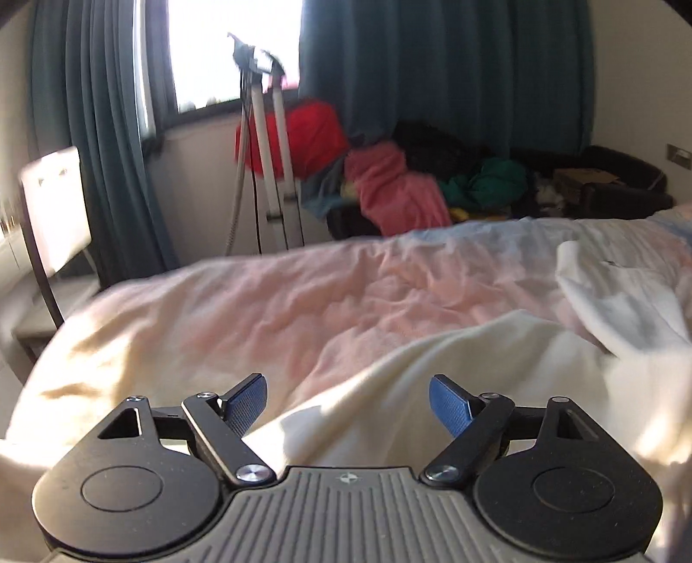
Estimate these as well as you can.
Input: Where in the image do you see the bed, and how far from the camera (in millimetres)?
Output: (303, 303), 381 mm
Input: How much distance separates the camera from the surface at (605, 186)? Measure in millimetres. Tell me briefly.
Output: The depth of the surface at (605, 186) is 860 mm.
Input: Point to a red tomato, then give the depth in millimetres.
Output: The camera can't see the red tomato from here.
